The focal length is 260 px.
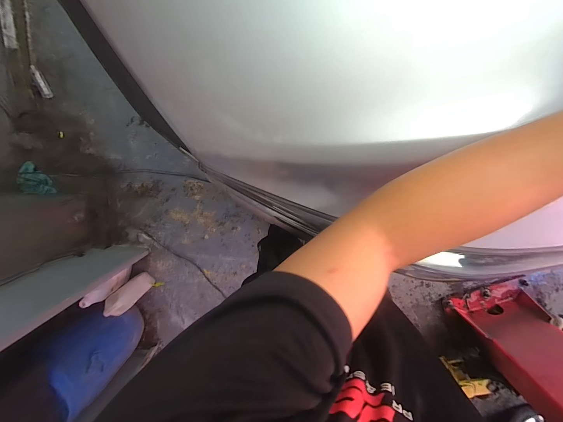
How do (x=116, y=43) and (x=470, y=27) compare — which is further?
(x=470, y=27)

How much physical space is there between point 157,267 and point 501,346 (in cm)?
170.0

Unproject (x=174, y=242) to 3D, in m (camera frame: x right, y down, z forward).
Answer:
(-0.583, 0.169, 1.383)

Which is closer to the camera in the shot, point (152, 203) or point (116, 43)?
point (116, 43)

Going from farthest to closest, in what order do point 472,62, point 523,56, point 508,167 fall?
point 472,62 > point 523,56 > point 508,167

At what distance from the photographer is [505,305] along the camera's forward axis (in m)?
1.266

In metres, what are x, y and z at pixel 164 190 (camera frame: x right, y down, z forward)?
(-0.620, -0.106, 1.340)

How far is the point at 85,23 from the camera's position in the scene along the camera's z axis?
418 millimetres

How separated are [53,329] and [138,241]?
1.618 ft

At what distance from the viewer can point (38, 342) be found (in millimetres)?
1035

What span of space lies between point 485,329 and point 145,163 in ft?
6.202

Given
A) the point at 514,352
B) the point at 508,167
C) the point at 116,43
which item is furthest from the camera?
the point at 514,352

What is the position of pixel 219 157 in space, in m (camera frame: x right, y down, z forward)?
(-0.099, -0.084, 0.401)

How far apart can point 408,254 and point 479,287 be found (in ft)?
4.809

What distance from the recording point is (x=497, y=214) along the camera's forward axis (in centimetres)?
19.8

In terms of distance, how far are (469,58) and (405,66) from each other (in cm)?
11.4

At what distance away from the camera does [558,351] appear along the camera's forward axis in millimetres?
1016

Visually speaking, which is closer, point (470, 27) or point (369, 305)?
point (369, 305)

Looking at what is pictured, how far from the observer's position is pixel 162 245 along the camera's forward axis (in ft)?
4.593

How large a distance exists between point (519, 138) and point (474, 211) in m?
0.059

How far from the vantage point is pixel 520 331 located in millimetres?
1155

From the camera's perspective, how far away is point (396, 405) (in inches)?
7.13

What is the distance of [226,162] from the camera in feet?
1.327
